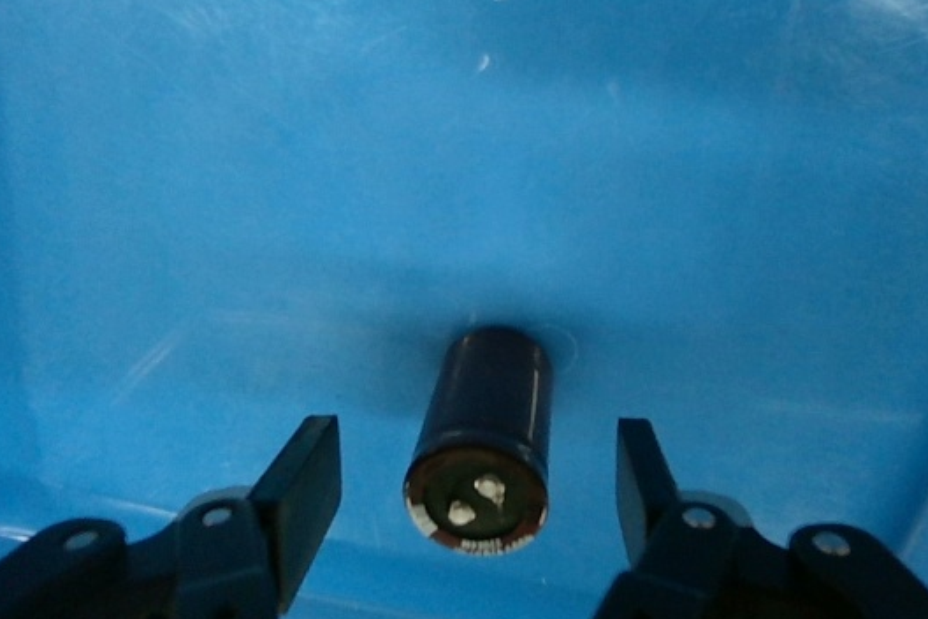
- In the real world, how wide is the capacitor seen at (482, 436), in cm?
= 2.8
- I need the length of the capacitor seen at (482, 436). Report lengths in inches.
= 2.1
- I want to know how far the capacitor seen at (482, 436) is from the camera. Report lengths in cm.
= 14.0
